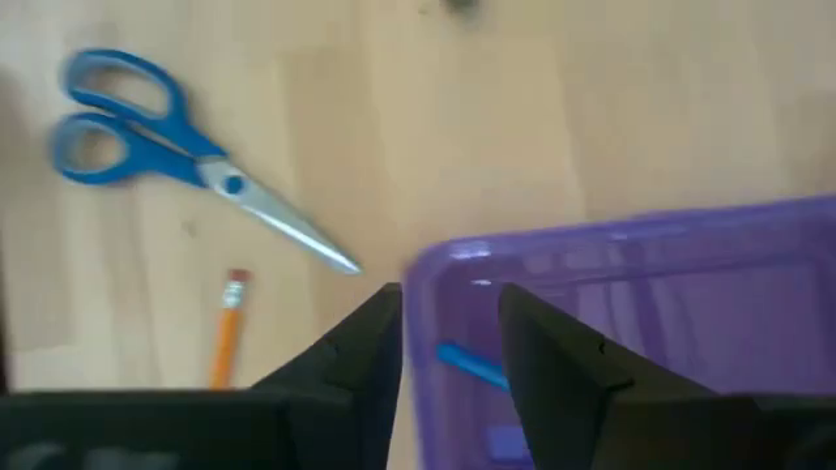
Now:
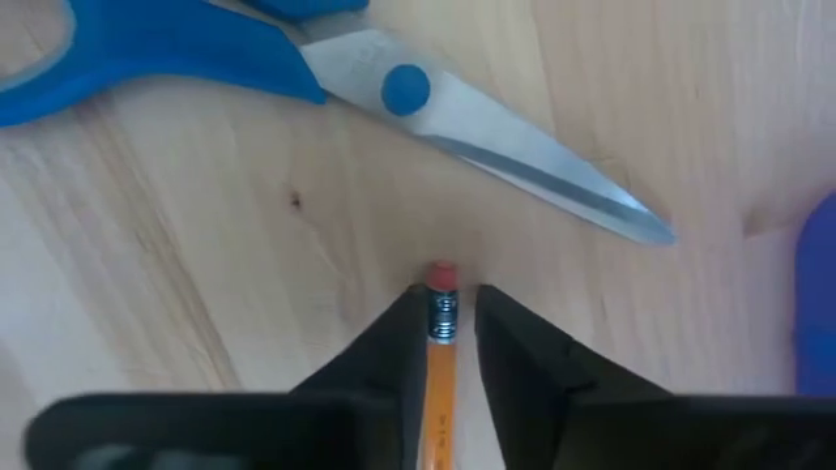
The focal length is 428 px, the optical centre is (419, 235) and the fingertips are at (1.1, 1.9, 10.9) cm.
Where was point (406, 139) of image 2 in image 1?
[236, 205]
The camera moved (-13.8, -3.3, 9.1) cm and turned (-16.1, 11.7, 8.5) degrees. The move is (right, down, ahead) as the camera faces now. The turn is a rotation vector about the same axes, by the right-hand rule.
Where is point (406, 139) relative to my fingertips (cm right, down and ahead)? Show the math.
Match in image 1: (236, 205)
Lens distortion: small
Corrected for the turn = (236, 205) rotated by (16.1, -11.7, -8.5) degrees = (93, 107)
Disparity in x = 93 - 406 = -313 px
Pixels from centre = 93 - 419 = -326 px
Depth = (focal length * move right - pixels from centre * move ahead) / disparity = (428 * (-13.8) - (-326) * 9.1) / (-313) = (-5906.4 - (-2966.6)) / (-313) = -2939.8 / (-313) = 9.4 cm
Right of the camera = (x - centre x) * depth / focal length = (406 - 419) * 9.4 / 428 = -0.3 cm
Down from the camera = (y - centre y) * depth / focal length = (139 - 235) * 9.4 / 428 = -2.1 cm
Offset = (right, down, depth) - fingertips = (-0.3, -2.1, 9.4) - (1.1, 1.9, 10.9) = (-1.4, -4.0, -1.5) cm
Between the fingers? no
